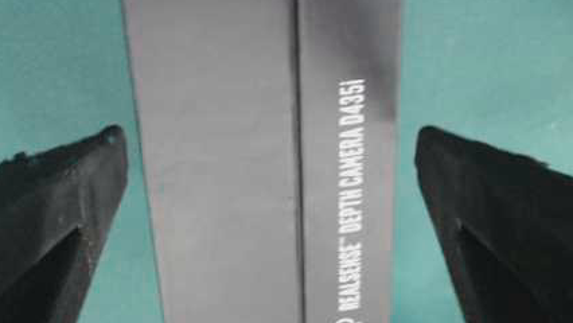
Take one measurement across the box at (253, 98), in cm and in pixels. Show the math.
True span ~ 4.9 cm
Opposite edges: (136, 98), (397, 98)
Span in the image = 397 - 136 = 261 px
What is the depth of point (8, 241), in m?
0.11
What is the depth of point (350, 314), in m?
0.19
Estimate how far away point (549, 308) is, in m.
0.10
